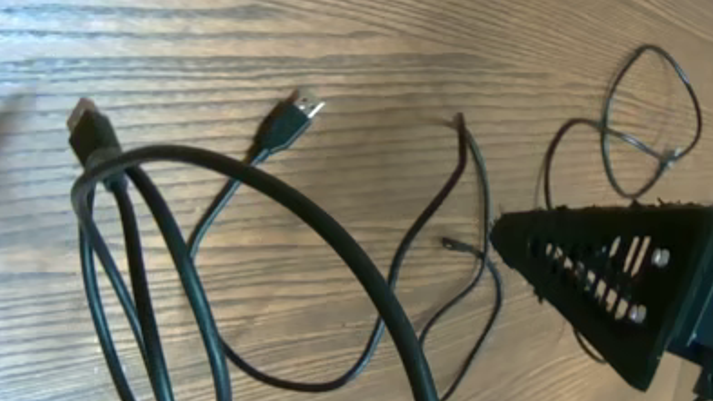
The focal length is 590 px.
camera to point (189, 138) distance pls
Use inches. Point (189, 138) sits about 12.3 inches away.
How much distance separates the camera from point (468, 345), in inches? That's 19.4 inches.
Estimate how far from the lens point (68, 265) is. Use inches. The camera is 11.3 inches from point (68, 265).
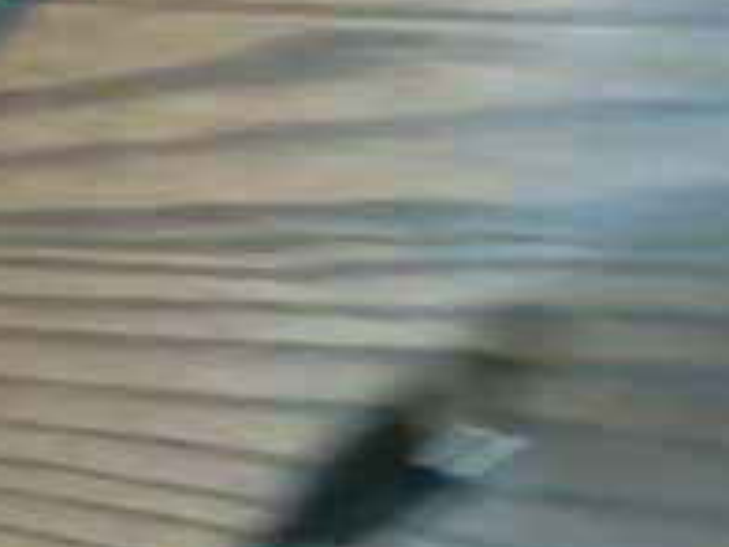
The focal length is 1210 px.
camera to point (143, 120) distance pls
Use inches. Point (143, 120) sits about 7.8 inches away.
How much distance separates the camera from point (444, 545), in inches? That's 7.4 inches.
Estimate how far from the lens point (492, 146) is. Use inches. The camera is 7.0 inches from point (492, 146).
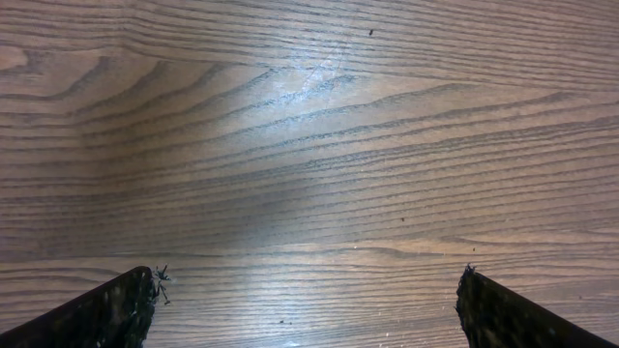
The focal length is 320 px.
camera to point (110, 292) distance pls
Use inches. Point (110, 292) sits about 2.9 inches away.
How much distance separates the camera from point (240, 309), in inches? That's 8.9 inches.
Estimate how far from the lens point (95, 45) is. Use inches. The camera is 6.9 inches from point (95, 45).
